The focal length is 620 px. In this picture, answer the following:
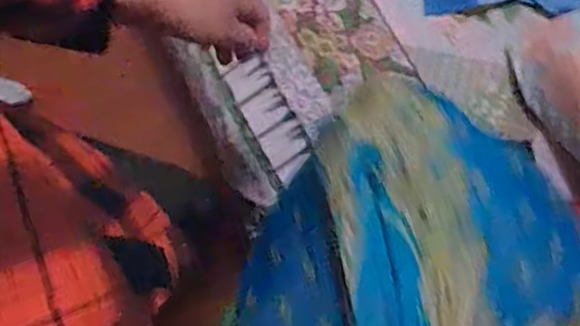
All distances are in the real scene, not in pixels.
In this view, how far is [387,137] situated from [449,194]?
0.054 meters

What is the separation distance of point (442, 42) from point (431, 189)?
1.725ft

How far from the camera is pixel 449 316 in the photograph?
349 mm

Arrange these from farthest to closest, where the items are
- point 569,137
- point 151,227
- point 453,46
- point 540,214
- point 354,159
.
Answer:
point 453,46
point 569,137
point 151,227
point 540,214
point 354,159

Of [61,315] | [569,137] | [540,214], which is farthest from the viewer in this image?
[569,137]

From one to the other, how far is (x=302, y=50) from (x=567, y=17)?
1.194 feet

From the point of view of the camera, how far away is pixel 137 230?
510 millimetres

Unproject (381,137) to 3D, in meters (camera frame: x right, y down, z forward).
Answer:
(0.056, -0.015, 0.370)

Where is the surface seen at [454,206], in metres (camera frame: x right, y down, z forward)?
(0.103, 0.027, 0.381)

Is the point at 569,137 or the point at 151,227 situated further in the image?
the point at 569,137

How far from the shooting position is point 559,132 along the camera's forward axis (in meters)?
0.782

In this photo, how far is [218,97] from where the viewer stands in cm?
91.3

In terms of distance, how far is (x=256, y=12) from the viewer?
55.0 centimetres

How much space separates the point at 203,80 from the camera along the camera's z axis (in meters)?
0.917

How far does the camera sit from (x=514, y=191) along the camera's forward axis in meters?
0.403

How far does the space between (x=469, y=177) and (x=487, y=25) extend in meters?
0.516

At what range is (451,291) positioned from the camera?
35.7 cm

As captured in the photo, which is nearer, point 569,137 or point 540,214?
point 540,214

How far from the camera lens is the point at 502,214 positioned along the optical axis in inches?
15.50

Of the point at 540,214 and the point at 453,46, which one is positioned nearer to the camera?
the point at 540,214

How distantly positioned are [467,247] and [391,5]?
0.559m

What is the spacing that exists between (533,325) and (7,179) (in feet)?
0.969

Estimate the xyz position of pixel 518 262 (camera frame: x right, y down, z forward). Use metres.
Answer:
(0.144, 0.063, 0.385)
